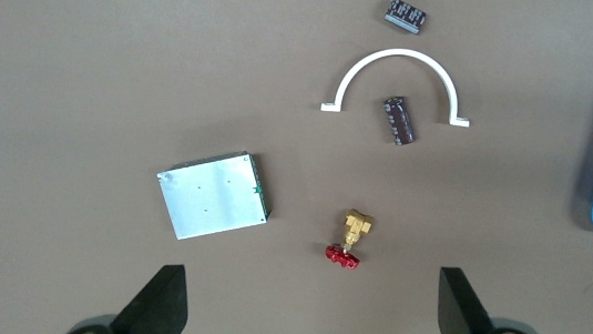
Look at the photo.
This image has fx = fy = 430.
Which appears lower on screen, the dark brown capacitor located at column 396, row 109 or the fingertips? The fingertips are lower in the picture.
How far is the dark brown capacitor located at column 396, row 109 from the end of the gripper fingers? From the fingertips, the distance to the dark brown capacitor located at column 396, row 109 comes to 42.1 centimeters.
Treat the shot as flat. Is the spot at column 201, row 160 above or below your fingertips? The spot at column 201, row 160 appears above the fingertips in the shot.
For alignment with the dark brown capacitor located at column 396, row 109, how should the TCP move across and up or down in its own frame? The sideways and vertical offset from the gripper's axis to the dark brown capacitor located at column 396, row 109 is 8.4 centimeters right and 5.1 centimeters up.
